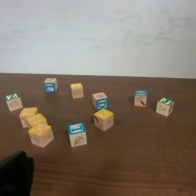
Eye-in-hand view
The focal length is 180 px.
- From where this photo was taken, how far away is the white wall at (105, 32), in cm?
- About 55.8 centimeters.
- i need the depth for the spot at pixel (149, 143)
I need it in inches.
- The camera is 13.2 inches from the spot at pixel (149, 143).
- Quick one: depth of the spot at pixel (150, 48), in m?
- Roughly 0.563 meters from the viewpoint.
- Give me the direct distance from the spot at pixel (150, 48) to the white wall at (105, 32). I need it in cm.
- The distance is about 15.4 centimeters.
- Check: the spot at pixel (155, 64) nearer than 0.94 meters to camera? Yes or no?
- yes
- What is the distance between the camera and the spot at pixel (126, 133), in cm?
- It's about 36.4 centimeters away.
